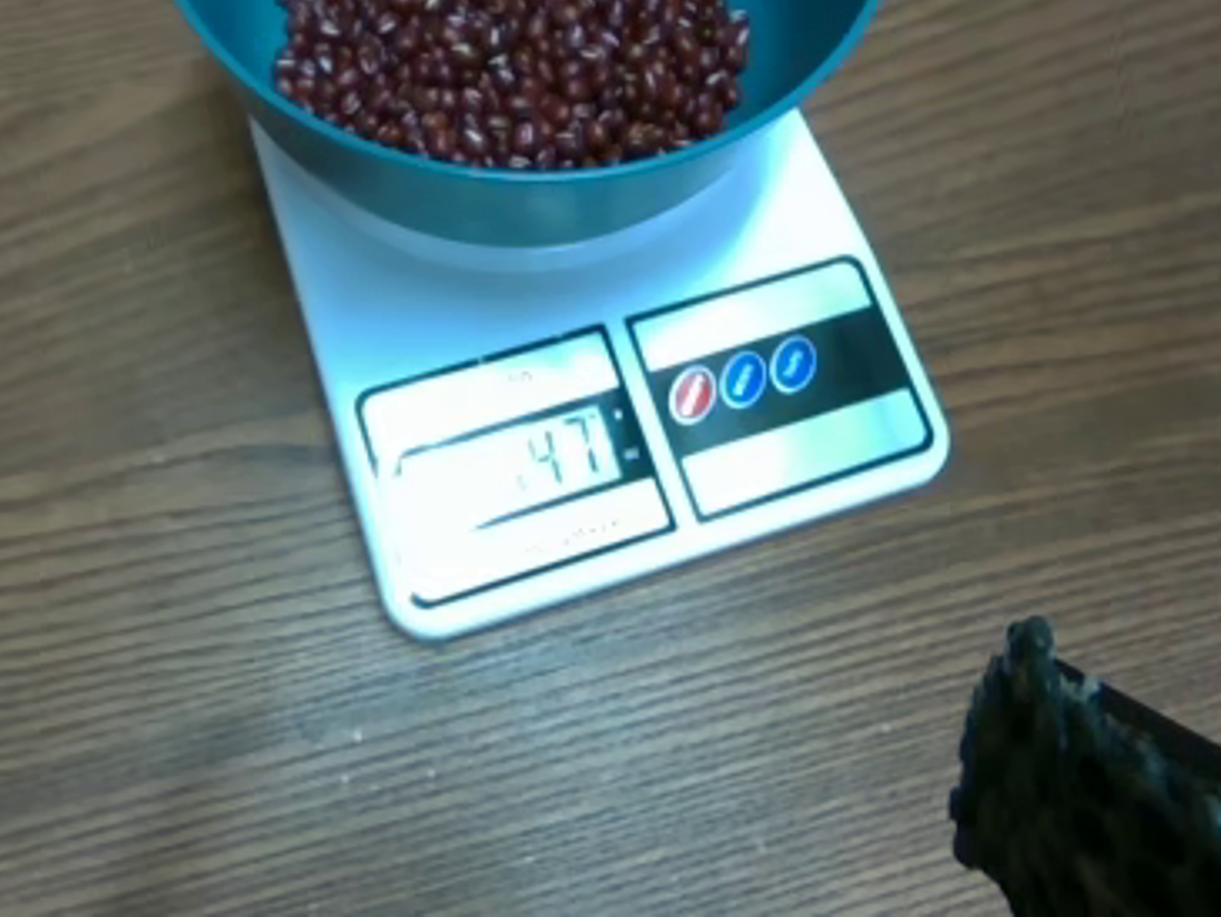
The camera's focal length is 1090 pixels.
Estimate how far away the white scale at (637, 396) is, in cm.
29.7
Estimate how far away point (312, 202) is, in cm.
29.7
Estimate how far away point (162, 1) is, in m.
0.353
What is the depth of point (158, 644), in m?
0.268
